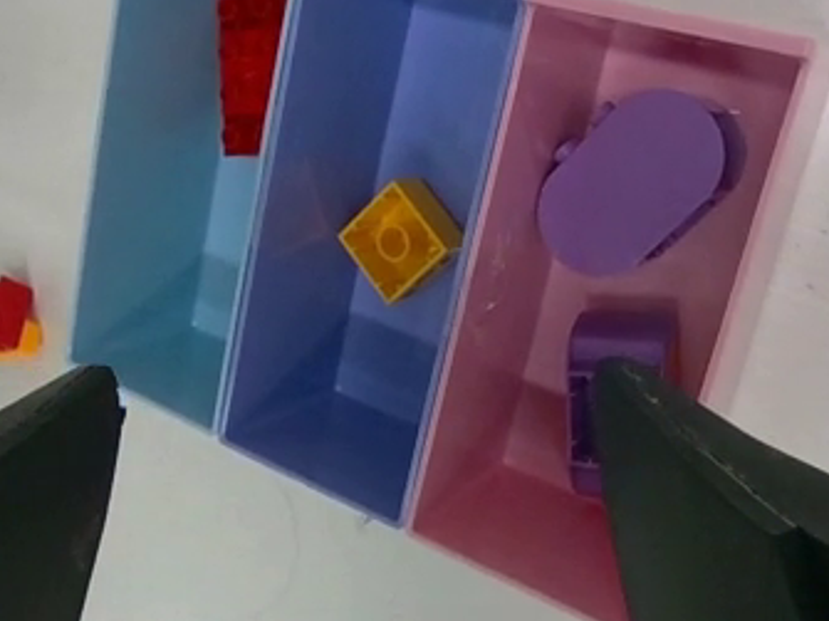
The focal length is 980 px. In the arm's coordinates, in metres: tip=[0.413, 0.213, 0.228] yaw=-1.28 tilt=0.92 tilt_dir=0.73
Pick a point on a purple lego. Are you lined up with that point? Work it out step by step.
Purple lego: pixel (627, 186)
Spot straight below the gripper: (669, 272)
Error right in the picture ≈ -0.004 m
Error up in the picture ≈ 0.028 m
Picture right, in the arm's axes = (cos(yaw), sin(yaw)) = (cos(-1.28), sin(-1.28)) = (0.287, -0.958)
Picture up, in the arm's axes = (-sin(yaw), cos(yaw)) = (0.958, 0.287)
Move = error right × picture right + error up × picture up = -0.004 × (0.287, -0.958) + 0.028 × (0.958, 0.287) = (0.026, 0.012) m
Target = tip + move = (0.413, 0.213) + (0.026, 0.012) = (0.439, 0.225) m
Distance to move = √(0.026² + 0.012²) = 0.029 m
Lined up (within 0.02 m)? 0.029 ≥ 0.02, so no
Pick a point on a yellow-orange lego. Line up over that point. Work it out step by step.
Yellow-orange lego: pixel (402, 236)
Spot straight below the gripper: (669, 272)
Error right in the picture ≈ -0.087 m
Error up in the picture ≈ 0.012 m
Picture right, in the arm's axes = (cos(yaw), sin(yaw)) = (cos(-1.28), sin(-1.28)) = (0.287, -0.958)
Picture up, in the arm's axes = (-sin(yaw), cos(yaw)) = (0.958, 0.287)
Move = error right × picture right + error up × picture up = -0.087 × (0.287, -0.958) + 0.012 × (0.958, 0.287) = (-0.013, 0.087) m
Target = tip + move = (0.413, 0.213) + (-0.013, 0.087) = (0.400, 0.300) m
Distance to move = √((-0.013)² + 0.087²) = 0.088 m
Lined up before moving (within 0.02 m)? 0.088 ≥ 0.02, so no
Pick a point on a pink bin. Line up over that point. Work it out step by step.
Pink bin: pixel (496, 501)
Spot straight below the gripper: (669, 272)
Error right in the picture ≈ -0.051 m
Error up in the picture ≈ -0.077 m
Picture right, in the arm's axes = (cos(yaw), sin(yaw)) = (cos(-1.28), sin(-1.28)) = (0.287, -0.958)
Picture up, in the arm's axes = (-sin(yaw), cos(yaw)) = (0.958, 0.287)
Move = error right × picture right + error up × picture up = -0.051 × (0.287, -0.958) + (-0.077) × (0.958, 0.287) = (-0.088, 0.027) m
Target = tip + move = (0.413, 0.213) + (-0.088, 0.027) = (0.325, 0.240) m
Distance to move = √((-0.088)² + 0.027²) = 0.092 m
Lined up before moving (within 0.02 m)? 0.092 ≥ 0.02, so no
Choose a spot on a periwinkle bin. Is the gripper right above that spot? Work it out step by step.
Periwinkle bin: pixel (397, 48)
Spot straight below the gripper: (669, 272)
Error right in the picture ≈ -0.095 m
Error up in the picture ≈ 0.079 m
Picture right, in the arm's axes = (cos(yaw), sin(yaw)) = (cos(-1.28), sin(-1.28)) = (0.287, -0.958)
Picture up, in the arm's axes = (-sin(yaw), cos(yaw)) = (0.958, 0.287)
Move = error right × picture right + error up × picture up = -0.095 × (0.287, -0.958) + 0.079 × (0.958, 0.287) = (0.048, 0.114) m
Target = tip + move = (0.413, 0.213) + (0.048, 0.114) = (0.461, 0.327) m
Distance to move = √(0.048² + 0.114²) = 0.124 m
Lined up (within 0.02 m)? 0.124 ≥ 0.02, so no
